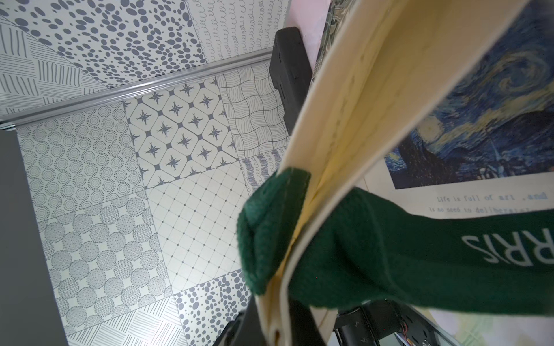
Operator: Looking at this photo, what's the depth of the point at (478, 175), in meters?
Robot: 0.195 m, roughly.
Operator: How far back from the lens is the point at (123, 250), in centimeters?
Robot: Looks like 65.1 cm.
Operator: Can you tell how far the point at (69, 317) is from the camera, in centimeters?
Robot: It's about 62.1 cm away.
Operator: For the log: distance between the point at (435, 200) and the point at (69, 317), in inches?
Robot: Just about 40.3 in.
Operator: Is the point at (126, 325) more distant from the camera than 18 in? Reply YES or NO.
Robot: YES
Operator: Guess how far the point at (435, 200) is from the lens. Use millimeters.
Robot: Roughly 247 mm.
